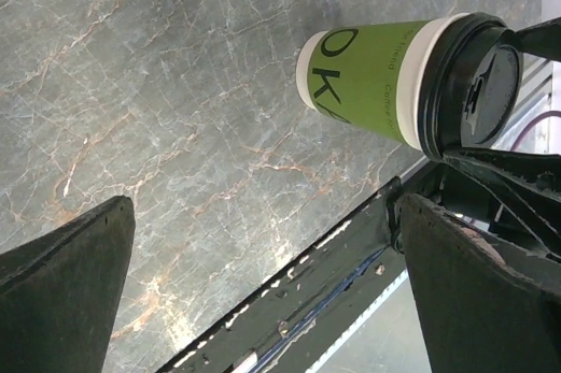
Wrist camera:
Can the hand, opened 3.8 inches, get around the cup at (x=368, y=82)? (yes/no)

Yes

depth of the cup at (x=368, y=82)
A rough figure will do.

0.28 meters

